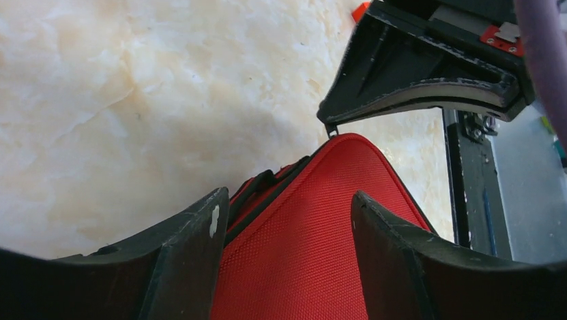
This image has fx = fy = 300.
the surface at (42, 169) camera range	0.192 meters
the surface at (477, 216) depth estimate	0.475 meters
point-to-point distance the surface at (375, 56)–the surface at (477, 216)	0.419 meters
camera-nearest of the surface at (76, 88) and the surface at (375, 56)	The surface at (375, 56)
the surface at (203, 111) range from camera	0.267 meters
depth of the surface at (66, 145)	0.203 meters
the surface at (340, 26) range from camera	0.427 meters
